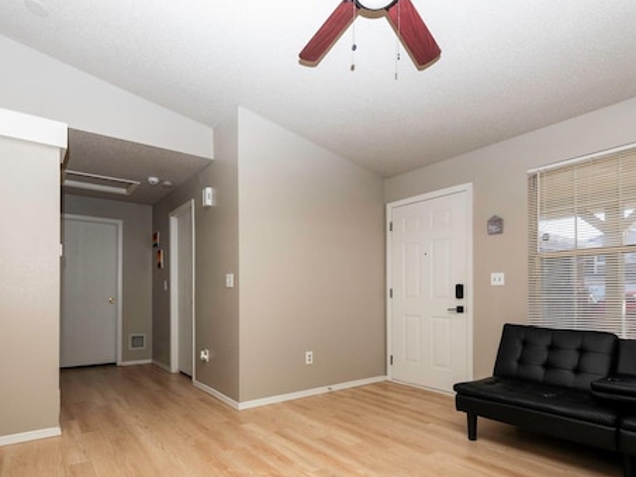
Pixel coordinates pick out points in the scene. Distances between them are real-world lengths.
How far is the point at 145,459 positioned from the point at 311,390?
1.91 meters

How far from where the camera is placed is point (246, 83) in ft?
11.5

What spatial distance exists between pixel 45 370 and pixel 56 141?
175cm

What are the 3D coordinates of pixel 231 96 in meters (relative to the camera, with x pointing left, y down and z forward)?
(0.78, -1.26, 3.74)

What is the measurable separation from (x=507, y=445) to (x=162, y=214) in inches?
193

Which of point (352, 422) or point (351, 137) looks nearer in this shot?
point (352, 422)

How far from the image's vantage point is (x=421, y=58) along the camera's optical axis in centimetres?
211

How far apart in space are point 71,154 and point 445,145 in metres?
3.69

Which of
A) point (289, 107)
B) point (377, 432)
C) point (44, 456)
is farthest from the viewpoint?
point (289, 107)

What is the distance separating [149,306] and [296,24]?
4.77m

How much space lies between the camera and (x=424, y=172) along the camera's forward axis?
15.4ft

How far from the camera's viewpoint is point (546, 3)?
246 cm

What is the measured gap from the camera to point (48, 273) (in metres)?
3.06

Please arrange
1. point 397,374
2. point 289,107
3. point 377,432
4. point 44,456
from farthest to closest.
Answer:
point 397,374, point 289,107, point 377,432, point 44,456

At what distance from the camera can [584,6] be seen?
2.44 metres

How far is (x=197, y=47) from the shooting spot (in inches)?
122

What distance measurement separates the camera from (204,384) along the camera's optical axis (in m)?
4.37

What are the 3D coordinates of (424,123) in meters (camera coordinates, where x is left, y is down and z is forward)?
(-0.92, -1.01, 3.79)

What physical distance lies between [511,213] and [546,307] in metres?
0.87

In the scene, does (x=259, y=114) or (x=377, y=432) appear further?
(x=259, y=114)

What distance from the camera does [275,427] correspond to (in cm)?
327

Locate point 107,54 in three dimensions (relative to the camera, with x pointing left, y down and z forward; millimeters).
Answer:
(1686, -1470, 3291)

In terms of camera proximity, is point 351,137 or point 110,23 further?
point 351,137
